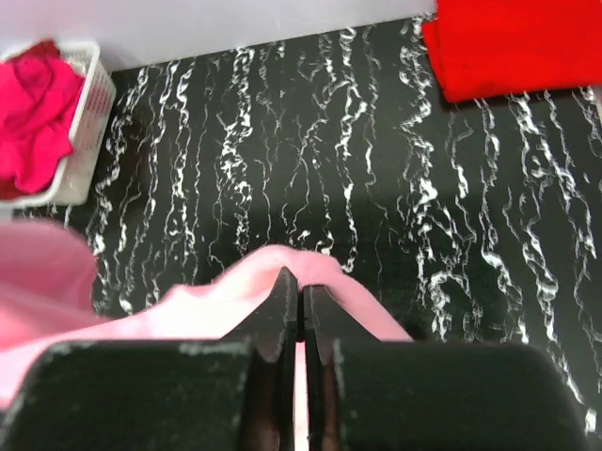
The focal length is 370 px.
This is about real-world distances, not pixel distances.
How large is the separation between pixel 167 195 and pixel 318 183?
0.289 m

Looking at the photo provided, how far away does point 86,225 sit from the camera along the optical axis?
72.0cm

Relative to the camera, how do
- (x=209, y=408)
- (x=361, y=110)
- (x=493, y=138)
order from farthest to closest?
(x=361, y=110), (x=493, y=138), (x=209, y=408)

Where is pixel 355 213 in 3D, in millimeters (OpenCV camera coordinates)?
(81, -26, 596)

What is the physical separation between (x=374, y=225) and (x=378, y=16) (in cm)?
41.1

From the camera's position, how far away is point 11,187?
638 mm

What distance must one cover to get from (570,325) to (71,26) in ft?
3.253

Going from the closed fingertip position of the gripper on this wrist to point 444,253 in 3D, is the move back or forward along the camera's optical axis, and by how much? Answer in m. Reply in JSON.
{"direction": "forward", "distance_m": 0.396}

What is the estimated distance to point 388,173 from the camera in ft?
1.976

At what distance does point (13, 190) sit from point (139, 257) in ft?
0.803

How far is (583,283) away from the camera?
49.1 centimetres

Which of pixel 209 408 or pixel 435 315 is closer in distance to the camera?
pixel 209 408

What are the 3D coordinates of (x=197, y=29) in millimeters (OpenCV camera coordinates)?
(-213, -395, 721)

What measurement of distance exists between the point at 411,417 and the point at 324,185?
1.966 feet

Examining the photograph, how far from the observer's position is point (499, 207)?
0.545 meters

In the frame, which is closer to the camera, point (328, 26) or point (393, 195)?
point (393, 195)

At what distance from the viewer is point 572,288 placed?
492 millimetres

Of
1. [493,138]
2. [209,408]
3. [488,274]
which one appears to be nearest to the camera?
[209,408]

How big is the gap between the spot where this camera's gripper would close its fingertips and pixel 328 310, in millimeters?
51

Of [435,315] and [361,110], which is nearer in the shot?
[435,315]

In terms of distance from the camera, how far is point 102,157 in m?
0.762

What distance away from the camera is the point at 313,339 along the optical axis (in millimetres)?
80

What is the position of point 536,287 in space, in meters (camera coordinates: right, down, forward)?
(0.319, 0.081, 0.503)

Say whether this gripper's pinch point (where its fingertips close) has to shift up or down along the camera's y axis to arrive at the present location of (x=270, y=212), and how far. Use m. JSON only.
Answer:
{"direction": "up", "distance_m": 0.048}

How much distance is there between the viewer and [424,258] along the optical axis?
54.9 cm

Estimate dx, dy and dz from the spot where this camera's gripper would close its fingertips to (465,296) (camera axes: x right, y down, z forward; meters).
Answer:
(0.229, 0.076, 0.372)

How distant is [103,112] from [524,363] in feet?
2.904
